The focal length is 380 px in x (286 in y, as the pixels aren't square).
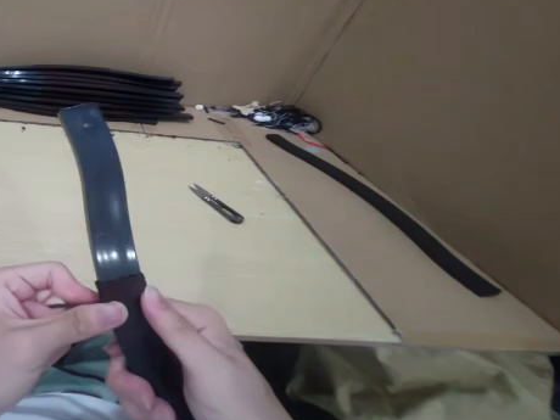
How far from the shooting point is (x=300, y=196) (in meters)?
0.661

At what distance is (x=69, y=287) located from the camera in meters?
0.221

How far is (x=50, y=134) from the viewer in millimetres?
525

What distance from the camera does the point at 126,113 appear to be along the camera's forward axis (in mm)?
668

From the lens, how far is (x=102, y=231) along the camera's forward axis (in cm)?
21.8

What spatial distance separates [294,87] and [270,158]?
0.282 m

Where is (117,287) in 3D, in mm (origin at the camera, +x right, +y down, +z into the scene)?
(-85, 62, 228)

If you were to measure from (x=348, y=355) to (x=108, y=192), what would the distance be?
0.861 meters

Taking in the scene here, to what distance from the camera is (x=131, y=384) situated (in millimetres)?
234

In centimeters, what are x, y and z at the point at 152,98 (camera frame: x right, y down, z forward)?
(-20.1, -26.4, 69.5)

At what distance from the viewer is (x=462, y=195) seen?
2.408ft

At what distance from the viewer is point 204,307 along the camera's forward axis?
0.897 feet

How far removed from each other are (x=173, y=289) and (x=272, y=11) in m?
0.667

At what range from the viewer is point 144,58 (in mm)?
685

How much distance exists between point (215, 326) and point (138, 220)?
239mm

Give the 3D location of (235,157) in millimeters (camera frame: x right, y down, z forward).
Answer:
(-58, -108, 695)
